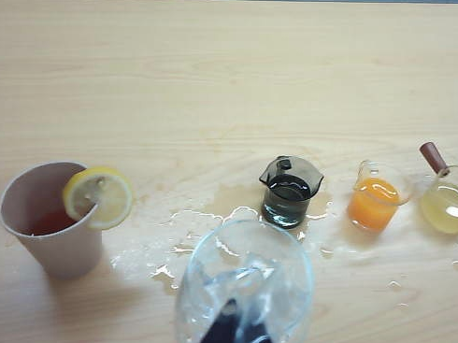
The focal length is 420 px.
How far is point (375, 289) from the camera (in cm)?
43.5
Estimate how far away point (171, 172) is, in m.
0.49
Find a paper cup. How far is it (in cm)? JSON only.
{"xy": [69, 252], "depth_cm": 35.1}
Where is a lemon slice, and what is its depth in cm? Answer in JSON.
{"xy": [102, 187], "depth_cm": 34.6}
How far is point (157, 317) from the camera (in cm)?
38.1
